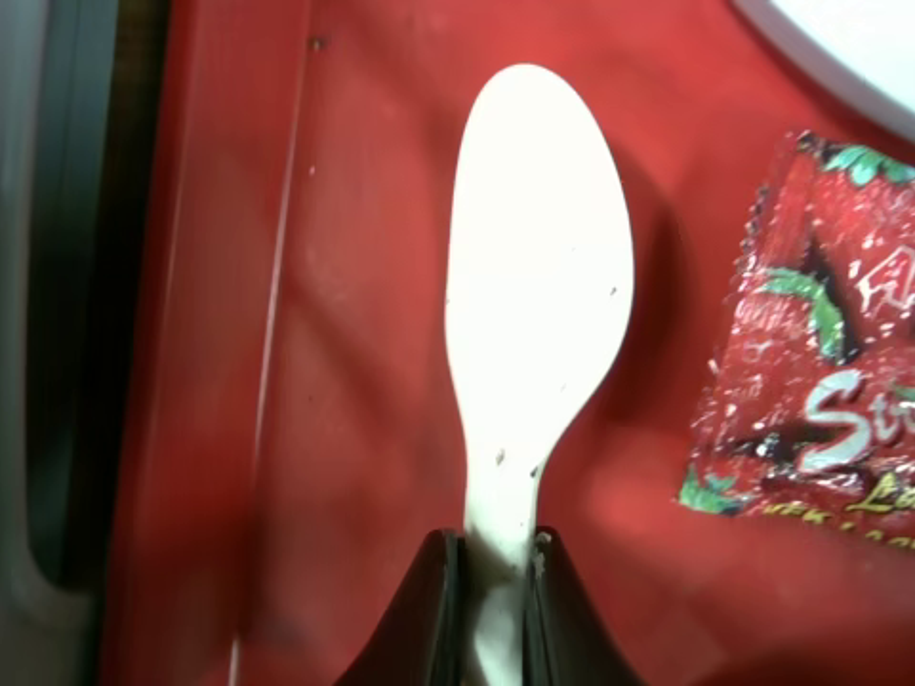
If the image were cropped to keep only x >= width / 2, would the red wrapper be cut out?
No
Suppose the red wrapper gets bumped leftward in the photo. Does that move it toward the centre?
Yes
